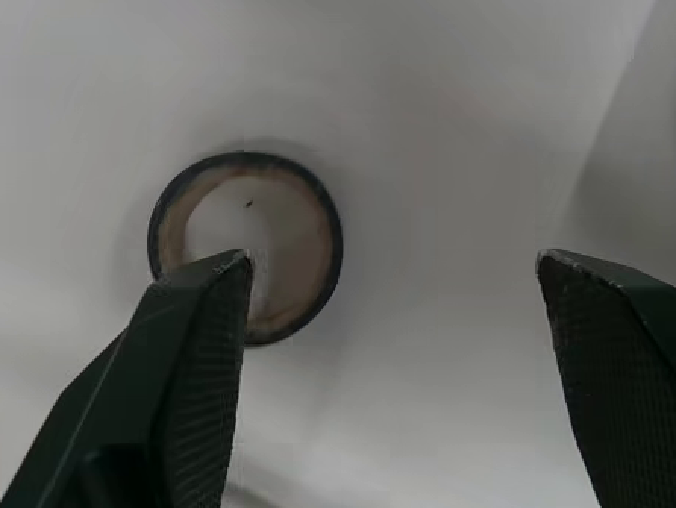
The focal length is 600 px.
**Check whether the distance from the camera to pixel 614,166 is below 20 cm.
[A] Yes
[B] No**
A

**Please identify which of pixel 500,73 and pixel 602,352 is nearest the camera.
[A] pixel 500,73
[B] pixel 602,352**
B

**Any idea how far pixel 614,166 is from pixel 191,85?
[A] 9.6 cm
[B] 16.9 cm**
A

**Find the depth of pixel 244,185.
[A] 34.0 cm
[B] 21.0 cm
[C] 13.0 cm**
C

